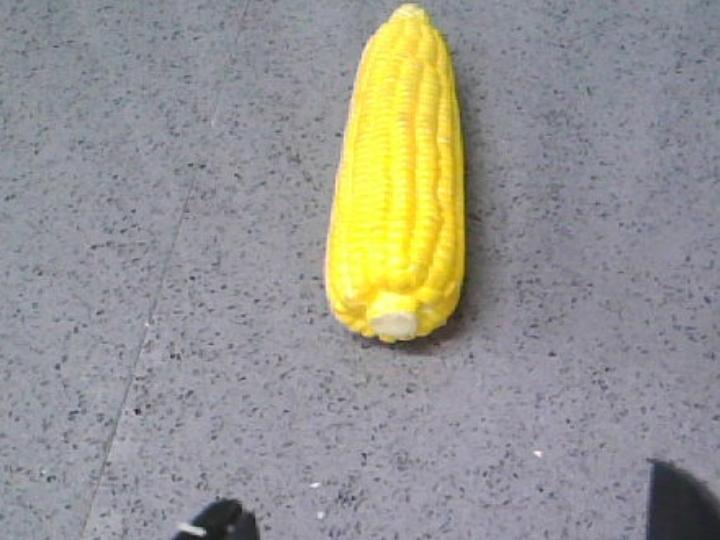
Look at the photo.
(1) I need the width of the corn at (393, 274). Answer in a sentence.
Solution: For the corn at (393, 274), the width is 47 mm.
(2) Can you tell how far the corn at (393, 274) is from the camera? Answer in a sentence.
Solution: The z-distance from the camera to the corn at (393, 274) is 271 mm.
